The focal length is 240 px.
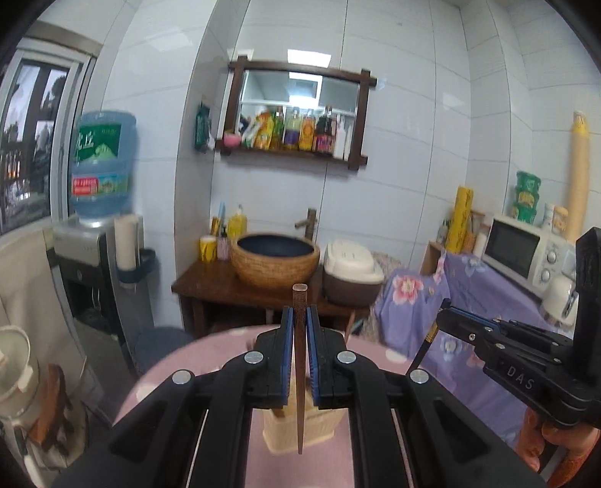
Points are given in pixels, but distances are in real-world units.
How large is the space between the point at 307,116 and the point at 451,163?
89.7 centimetres

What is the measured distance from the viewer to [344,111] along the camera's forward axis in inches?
42.55

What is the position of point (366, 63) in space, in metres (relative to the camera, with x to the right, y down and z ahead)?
(0.364, -1.011, 0.978)

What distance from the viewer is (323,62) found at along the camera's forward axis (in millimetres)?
982

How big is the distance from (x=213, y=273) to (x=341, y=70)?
118.9cm

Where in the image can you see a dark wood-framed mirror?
(299, 92)

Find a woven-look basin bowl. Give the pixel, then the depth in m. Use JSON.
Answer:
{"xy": [275, 260], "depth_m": 0.839}

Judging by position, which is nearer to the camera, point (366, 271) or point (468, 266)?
point (366, 271)

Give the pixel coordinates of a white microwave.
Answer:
(525, 252)

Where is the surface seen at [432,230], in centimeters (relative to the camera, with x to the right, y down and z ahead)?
(80.3, -8.8, 126.8)

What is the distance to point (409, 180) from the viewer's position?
1181 millimetres

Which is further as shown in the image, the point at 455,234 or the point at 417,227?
the point at 417,227

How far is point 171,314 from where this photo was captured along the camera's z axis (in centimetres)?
93.3

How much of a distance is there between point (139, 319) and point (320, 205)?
41.28 inches

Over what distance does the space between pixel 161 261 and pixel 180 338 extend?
1.134 ft

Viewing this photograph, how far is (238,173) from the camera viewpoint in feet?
3.802

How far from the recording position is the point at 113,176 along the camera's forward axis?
1.954 ft

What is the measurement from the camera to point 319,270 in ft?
3.788

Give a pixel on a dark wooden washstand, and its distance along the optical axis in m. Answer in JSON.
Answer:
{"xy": [212, 287], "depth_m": 0.866}

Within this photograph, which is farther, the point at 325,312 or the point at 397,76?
the point at 397,76

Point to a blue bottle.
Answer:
(103,168)

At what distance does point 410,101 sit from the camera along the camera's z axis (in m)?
1.042
